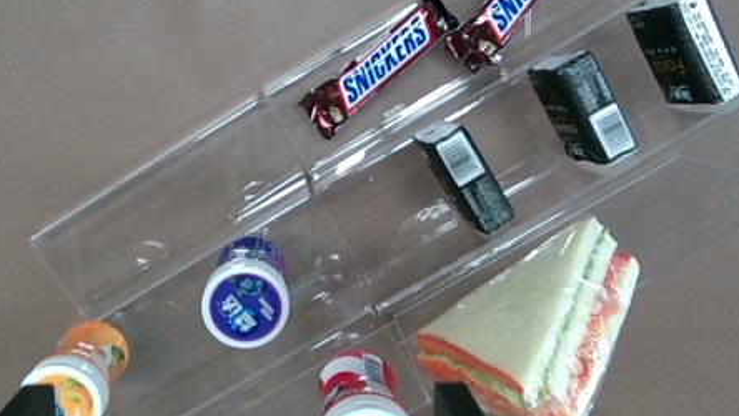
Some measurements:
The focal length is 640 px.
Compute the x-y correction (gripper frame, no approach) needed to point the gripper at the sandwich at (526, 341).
The gripper should go 13.4 centimetres right and 6.2 centimetres down.
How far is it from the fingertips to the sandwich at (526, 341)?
About 23.3 centimetres from the sandwich at (526, 341).
